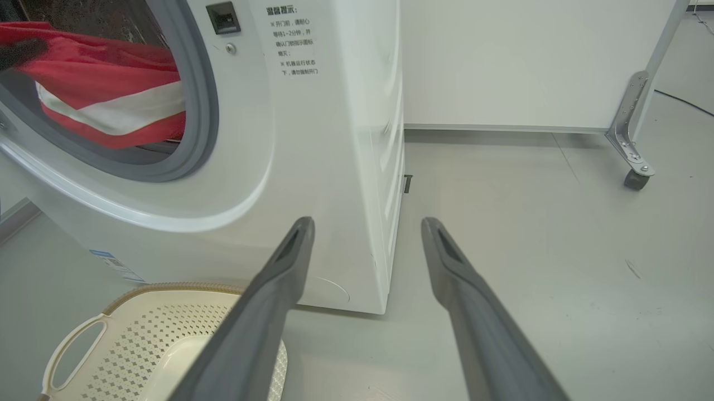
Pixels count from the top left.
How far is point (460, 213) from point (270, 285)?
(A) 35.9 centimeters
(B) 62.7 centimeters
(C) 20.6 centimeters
(B)
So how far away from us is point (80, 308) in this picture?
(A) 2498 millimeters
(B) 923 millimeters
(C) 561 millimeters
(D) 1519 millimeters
(C)
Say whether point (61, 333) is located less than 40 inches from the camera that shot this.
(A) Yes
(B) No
(A)
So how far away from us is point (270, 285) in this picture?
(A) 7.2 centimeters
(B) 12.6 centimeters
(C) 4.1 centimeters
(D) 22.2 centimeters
(A)
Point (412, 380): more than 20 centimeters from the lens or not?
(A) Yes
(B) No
(A)
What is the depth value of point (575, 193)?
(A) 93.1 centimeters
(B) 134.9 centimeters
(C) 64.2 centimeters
(C)
